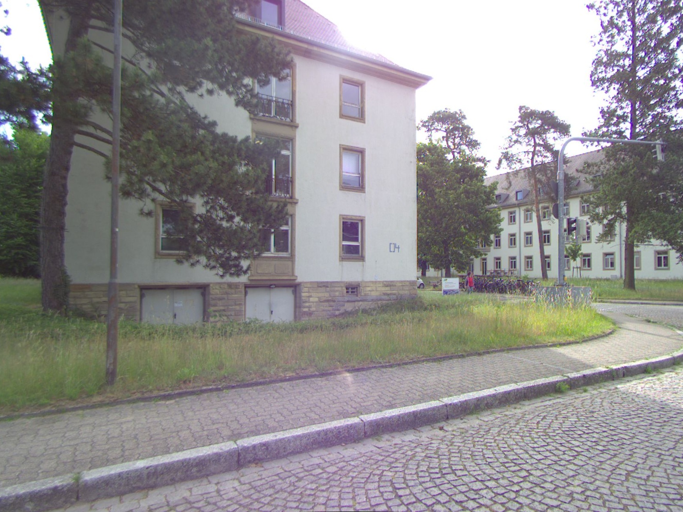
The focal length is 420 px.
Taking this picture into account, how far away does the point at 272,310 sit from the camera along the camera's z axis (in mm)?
19803

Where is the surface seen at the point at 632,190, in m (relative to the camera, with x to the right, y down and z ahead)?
(17.47, -3.81, 24.67)

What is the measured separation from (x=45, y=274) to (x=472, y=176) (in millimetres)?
32173

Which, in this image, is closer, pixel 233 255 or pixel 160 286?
pixel 233 255

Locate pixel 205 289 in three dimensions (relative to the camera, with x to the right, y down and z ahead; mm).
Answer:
(-5802, 1360, 18133)

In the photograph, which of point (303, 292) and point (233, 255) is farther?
point (303, 292)

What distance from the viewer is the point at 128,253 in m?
16.7

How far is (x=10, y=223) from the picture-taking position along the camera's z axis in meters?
39.9

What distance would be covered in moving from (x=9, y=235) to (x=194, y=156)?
43.1 m

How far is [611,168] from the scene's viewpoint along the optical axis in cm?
2628

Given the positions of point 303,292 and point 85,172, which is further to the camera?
point 303,292

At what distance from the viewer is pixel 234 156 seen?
11186 mm

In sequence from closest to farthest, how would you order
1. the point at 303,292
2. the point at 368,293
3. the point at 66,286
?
the point at 66,286, the point at 303,292, the point at 368,293

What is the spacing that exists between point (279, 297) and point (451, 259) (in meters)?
20.9

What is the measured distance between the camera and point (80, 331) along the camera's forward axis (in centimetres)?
817

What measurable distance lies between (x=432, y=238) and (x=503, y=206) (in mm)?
37574

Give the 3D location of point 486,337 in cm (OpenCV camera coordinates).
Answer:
(277, 148, 790)

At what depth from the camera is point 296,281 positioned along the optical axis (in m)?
20.1

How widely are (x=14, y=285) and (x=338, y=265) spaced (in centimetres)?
1893

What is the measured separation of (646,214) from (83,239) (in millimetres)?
28777

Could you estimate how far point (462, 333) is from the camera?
26.1 ft

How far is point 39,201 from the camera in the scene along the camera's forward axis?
39.9 feet

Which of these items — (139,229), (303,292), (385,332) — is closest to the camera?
(385,332)
